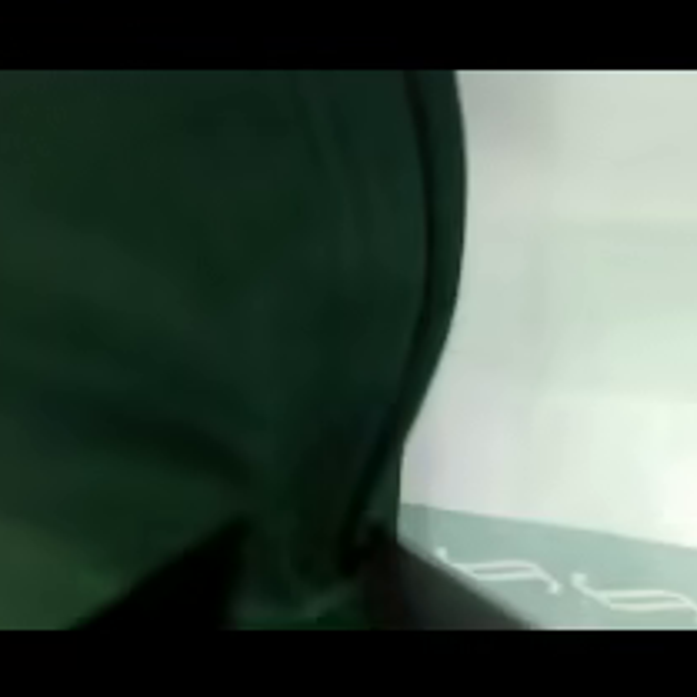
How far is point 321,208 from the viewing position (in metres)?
0.20

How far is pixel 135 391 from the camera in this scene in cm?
24.0

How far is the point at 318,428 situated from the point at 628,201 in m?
0.10

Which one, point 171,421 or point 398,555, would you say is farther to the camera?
point 171,421

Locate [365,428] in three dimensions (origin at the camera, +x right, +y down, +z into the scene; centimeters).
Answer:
(0.5, 2.3, 22.1)

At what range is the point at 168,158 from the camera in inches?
7.77

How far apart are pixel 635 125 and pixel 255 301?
0.10 meters

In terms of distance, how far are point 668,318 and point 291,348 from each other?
0.317ft

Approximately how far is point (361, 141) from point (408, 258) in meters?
0.03

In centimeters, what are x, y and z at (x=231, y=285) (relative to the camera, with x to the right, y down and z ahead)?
(-3.3, -1.8, 21.3)

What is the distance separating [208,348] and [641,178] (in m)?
0.12

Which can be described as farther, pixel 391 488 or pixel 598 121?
pixel 391 488

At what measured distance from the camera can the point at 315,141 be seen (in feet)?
0.61

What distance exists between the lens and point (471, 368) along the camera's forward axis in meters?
0.20

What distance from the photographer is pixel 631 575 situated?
221mm

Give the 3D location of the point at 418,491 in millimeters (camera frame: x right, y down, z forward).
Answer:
(21, 43, 228)

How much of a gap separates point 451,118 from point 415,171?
0.049ft

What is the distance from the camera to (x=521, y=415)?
0.21 meters

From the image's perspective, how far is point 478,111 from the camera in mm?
173

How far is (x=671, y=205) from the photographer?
0.562 ft
